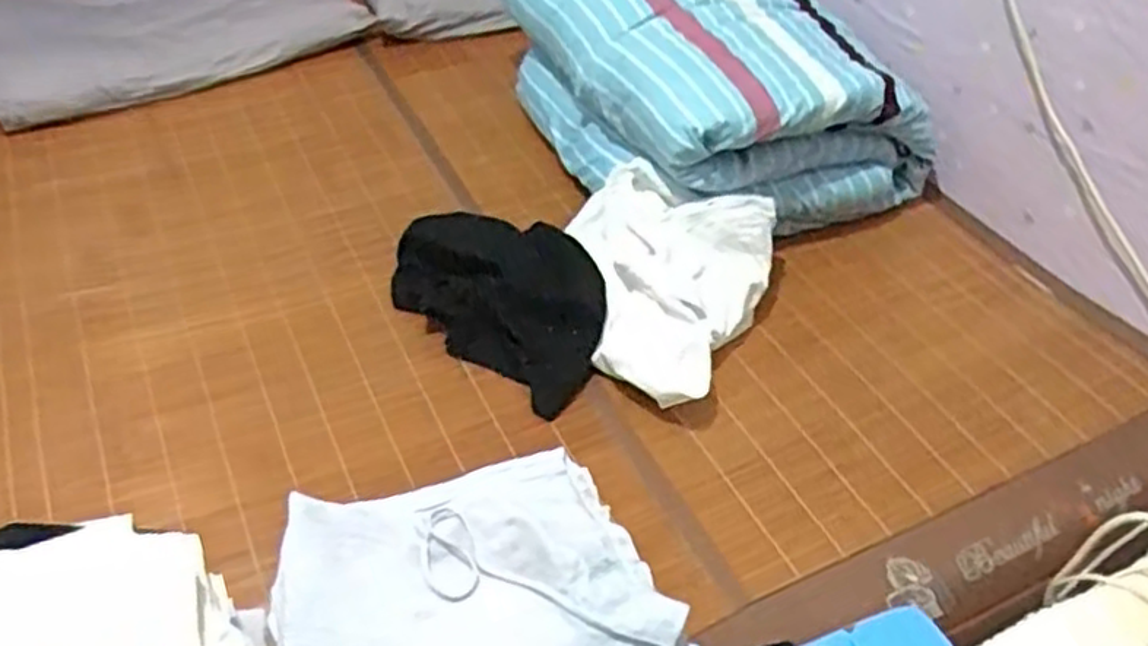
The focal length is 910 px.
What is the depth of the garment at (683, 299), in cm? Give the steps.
Endpoints: (660, 177), (660, 408)
Actual span ≈ 31.8 cm
Apparent span = 408 - 177 = 231 px
Distance from the camera = focal length · actual span / apparent span = 910 · 31.8 / 231 = 125.3 cm
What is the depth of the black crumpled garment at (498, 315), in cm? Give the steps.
Endpoints: (399, 238), (593, 373)
Actual span ≈ 33.6 cm
Apparent span = √((593 - 399)² + (373 - 238)²) = 236 px
Distance from the camera = focal length · actual span / apparent span = 910 · 33.6 / 236 = 129.6 cm
